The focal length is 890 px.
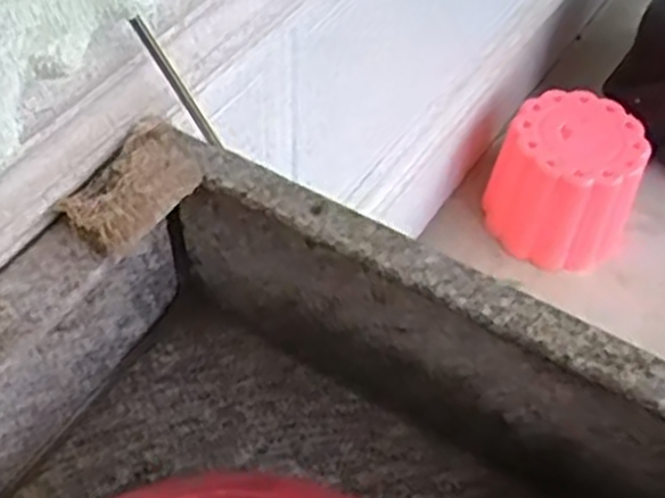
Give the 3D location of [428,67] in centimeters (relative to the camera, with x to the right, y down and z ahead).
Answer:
(13.2, -25.0, 123.1)

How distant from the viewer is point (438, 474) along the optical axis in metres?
0.77

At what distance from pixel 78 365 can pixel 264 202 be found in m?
0.23

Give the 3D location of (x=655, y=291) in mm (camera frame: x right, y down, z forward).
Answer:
(573, 76, 1592)

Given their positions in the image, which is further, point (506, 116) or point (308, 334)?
point (506, 116)

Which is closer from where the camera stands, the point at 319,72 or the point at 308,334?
the point at 308,334

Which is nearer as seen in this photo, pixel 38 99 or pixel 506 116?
pixel 38 99

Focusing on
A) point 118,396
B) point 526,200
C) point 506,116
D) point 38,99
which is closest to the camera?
point 38,99

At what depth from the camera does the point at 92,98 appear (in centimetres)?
64.0

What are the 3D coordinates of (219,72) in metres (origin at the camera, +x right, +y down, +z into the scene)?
(-0.099, -0.154, 0.774)

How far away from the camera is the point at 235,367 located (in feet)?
2.74

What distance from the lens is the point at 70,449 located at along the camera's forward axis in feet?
2.57

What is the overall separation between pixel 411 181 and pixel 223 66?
596 mm

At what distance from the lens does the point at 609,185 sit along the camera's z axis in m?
1.44

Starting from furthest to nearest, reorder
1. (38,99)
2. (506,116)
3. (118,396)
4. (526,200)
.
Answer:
1. (506,116)
2. (526,200)
3. (118,396)
4. (38,99)

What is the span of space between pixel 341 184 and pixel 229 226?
15.64 inches

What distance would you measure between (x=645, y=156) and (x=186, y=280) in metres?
0.94

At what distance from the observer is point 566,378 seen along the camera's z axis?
63.3cm

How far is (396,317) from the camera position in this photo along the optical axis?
0.71m

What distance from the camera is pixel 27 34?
48.7 centimetres

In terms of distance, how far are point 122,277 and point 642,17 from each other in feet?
3.73

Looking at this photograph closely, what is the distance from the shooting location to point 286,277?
757mm

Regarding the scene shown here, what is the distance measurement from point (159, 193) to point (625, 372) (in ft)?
1.18
